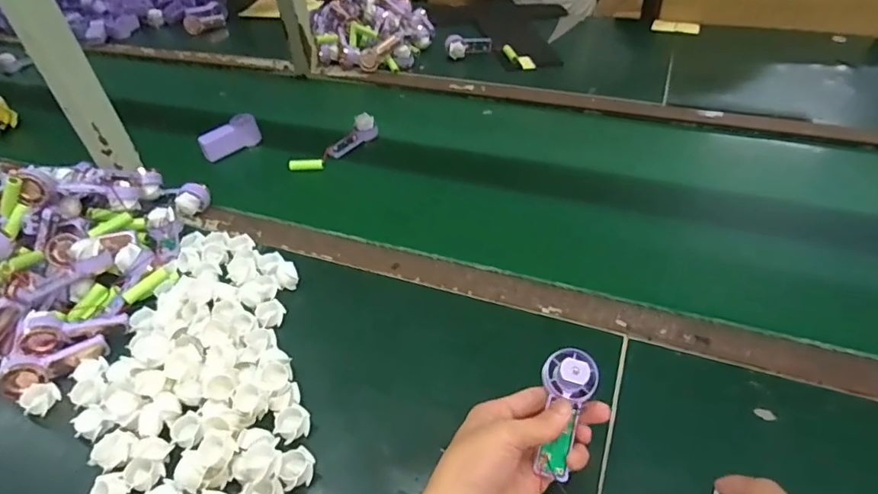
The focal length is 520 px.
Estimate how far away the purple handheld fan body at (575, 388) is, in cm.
38.1
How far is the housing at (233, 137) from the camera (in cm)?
81.8
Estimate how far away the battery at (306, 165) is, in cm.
77.8
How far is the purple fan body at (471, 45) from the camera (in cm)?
101.3
